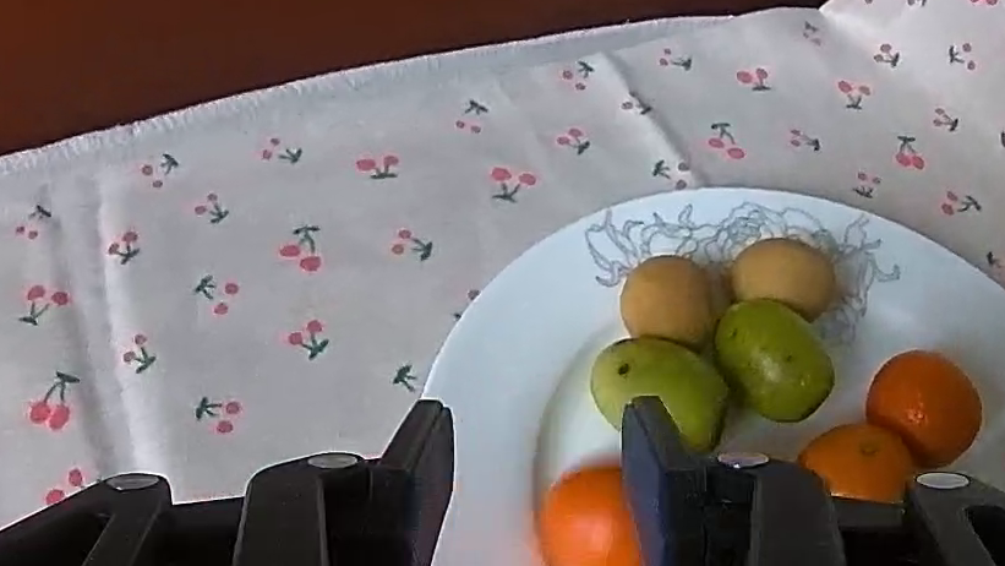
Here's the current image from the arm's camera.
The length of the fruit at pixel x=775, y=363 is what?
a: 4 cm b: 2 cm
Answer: a: 4 cm
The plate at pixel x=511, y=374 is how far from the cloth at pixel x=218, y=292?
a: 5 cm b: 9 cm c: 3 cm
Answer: b: 9 cm
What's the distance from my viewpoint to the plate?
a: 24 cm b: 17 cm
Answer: a: 24 cm
